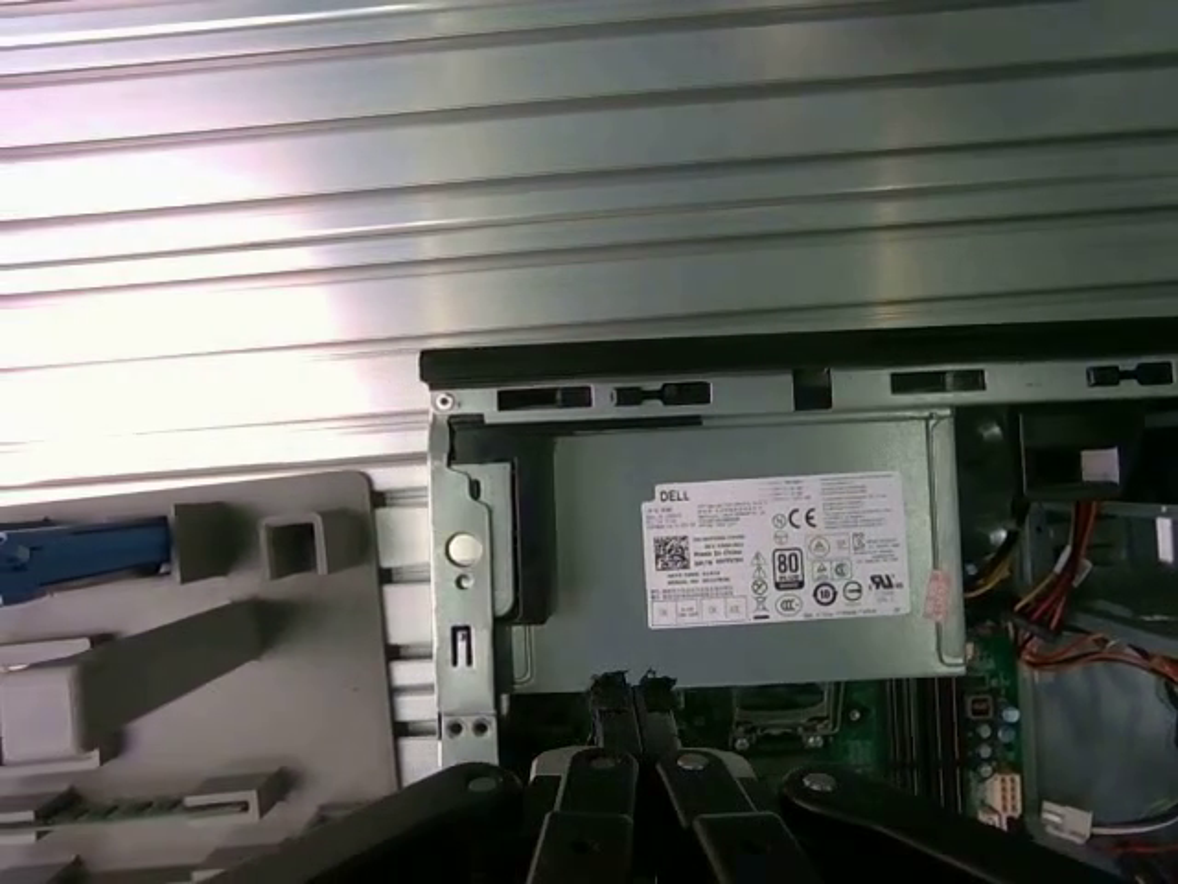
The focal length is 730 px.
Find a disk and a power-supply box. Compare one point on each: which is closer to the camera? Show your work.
Disk: pixel (74, 553), depth ≈ 27.5 cm
Power-supply box: pixel (735, 553), depth ≈ 21.3 cm
Depths: 21.3 < 27.5
Closer: power-supply box
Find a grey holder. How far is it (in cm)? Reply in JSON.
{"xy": [45, 711], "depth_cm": 23.0}
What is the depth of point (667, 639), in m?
0.213
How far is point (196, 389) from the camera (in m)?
0.379
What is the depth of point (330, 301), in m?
0.379
